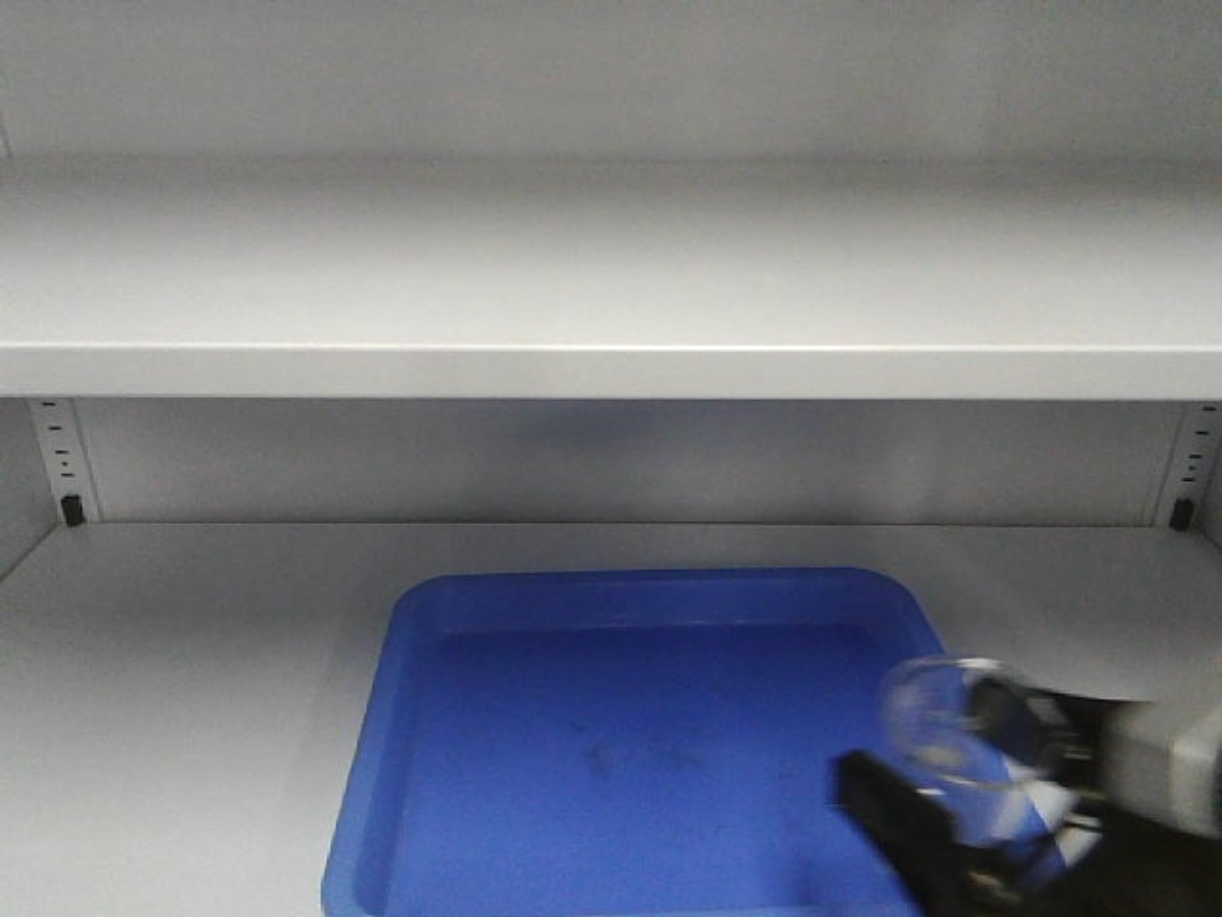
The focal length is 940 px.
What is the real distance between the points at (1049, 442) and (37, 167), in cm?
75.3
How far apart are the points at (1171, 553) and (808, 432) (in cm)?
28.5
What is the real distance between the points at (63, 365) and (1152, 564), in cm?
70.2
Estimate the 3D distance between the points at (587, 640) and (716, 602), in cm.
8.9
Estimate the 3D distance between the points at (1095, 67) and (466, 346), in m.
0.520
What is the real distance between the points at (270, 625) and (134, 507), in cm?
20.6
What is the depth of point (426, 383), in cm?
31.2
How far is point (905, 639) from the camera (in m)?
0.580
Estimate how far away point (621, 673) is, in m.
0.581
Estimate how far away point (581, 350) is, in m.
0.309
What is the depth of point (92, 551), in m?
0.702
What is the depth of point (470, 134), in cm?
63.0
